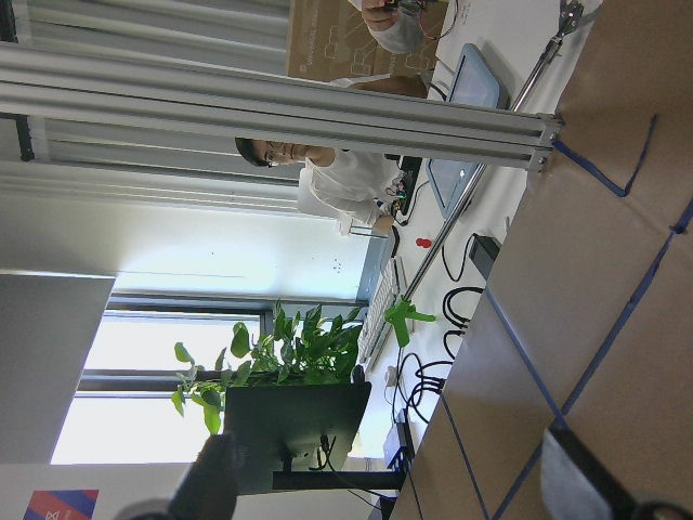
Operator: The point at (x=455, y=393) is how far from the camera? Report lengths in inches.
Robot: 33.1 inches, roughly.
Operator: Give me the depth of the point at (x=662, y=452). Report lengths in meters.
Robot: Somewhere near 0.436 meters.
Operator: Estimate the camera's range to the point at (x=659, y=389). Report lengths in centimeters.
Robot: 44.2 centimeters, roughly.
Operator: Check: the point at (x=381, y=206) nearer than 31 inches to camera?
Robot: Nope
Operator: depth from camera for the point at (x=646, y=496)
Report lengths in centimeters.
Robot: Around 44.8 centimeters.
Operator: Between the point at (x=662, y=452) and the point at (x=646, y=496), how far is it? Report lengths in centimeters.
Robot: About 4.7 centimeters apart.
